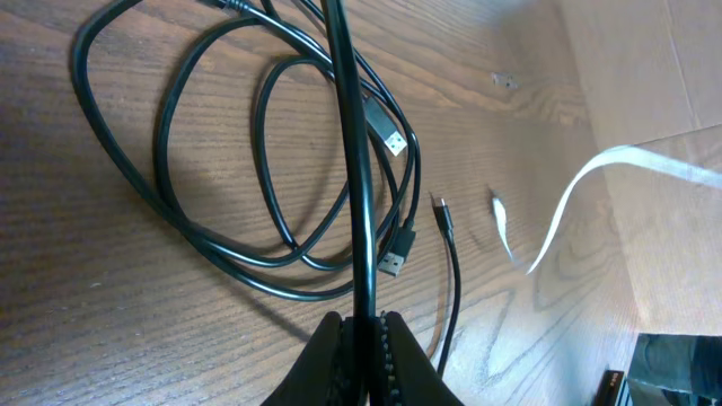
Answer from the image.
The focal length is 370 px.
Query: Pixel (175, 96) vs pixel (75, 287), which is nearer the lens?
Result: pixel (75, 287)
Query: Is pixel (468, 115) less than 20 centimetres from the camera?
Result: no
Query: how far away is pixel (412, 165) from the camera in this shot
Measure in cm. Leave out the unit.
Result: 25.5
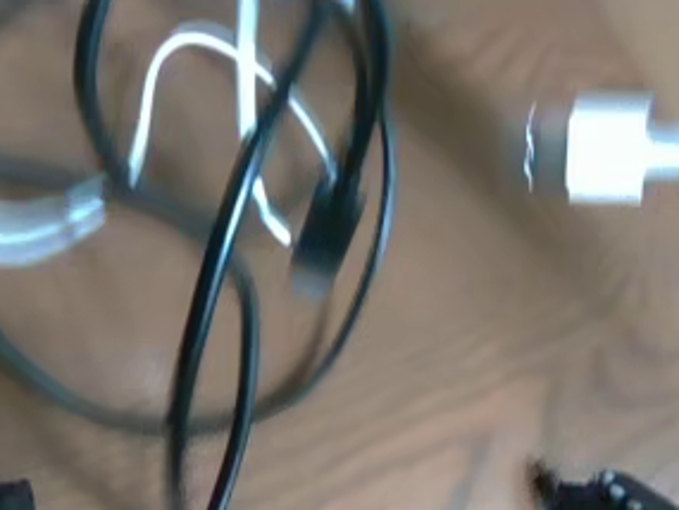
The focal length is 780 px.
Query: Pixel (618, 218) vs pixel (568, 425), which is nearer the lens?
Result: pixel (568, 425)
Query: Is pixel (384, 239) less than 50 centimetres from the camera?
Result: yes
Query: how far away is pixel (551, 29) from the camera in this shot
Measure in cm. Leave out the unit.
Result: 68.7
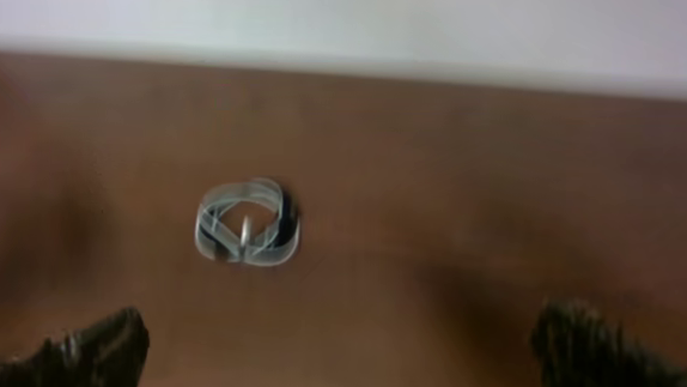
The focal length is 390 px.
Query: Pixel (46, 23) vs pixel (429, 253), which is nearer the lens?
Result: pixel (429, 253)
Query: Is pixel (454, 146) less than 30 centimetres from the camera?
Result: no
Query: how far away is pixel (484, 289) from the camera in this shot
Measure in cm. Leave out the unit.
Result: 41.3
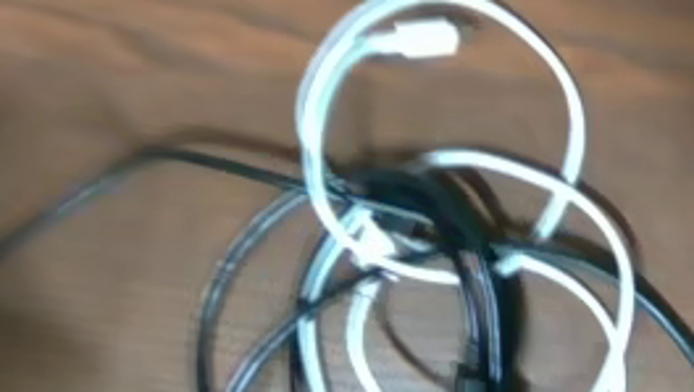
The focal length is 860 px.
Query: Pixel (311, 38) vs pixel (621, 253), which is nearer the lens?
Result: pixel (621, 253)
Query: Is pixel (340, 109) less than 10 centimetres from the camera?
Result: no
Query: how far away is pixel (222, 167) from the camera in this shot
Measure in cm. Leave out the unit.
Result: 30.6
